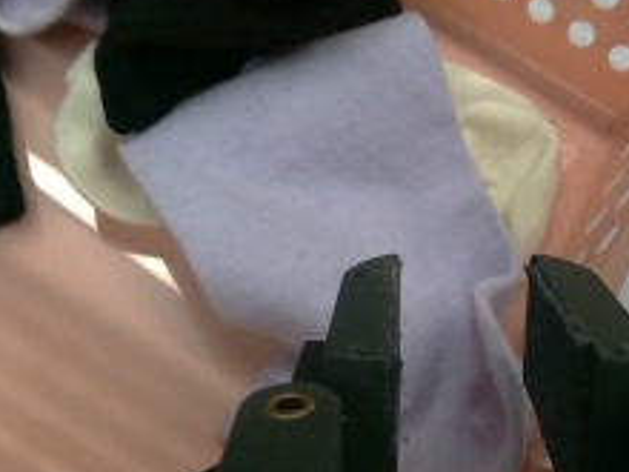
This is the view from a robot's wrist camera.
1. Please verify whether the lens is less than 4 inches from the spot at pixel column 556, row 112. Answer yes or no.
No
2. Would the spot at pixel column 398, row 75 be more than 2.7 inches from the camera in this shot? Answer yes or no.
Yes
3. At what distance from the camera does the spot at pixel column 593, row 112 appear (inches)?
7.9 inches
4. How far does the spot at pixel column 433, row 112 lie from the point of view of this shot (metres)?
0.157 metres
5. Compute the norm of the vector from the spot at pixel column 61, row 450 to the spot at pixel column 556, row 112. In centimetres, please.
17.3 centimetres
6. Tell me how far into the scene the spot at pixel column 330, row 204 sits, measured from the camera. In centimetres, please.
15.4 centimetres
